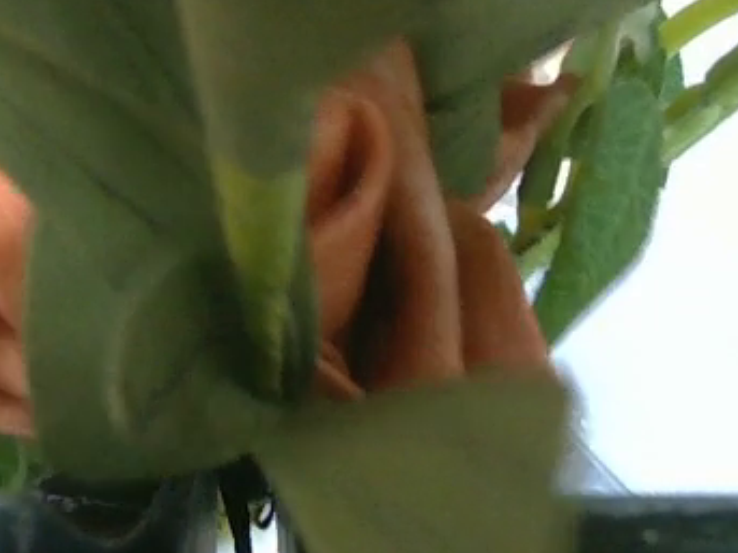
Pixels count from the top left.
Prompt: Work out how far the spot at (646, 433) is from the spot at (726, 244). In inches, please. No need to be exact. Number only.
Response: 5

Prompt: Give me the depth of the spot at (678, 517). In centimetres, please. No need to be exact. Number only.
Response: 4

